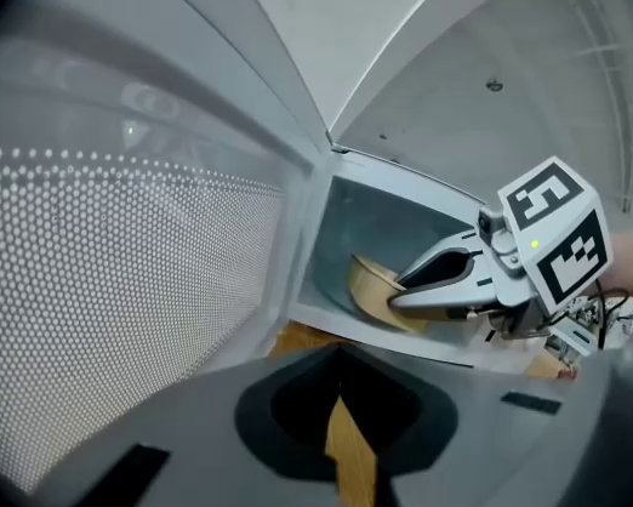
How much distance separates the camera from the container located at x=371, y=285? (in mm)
190 mm.
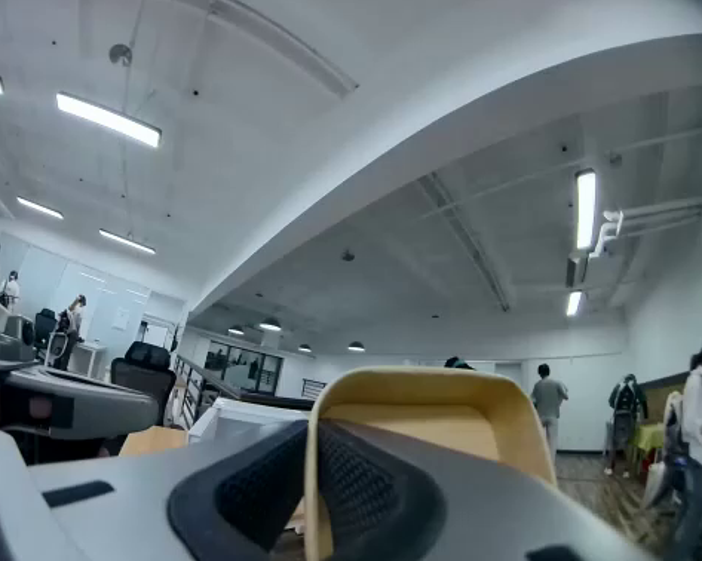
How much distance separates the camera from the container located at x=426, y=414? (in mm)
139 mm.
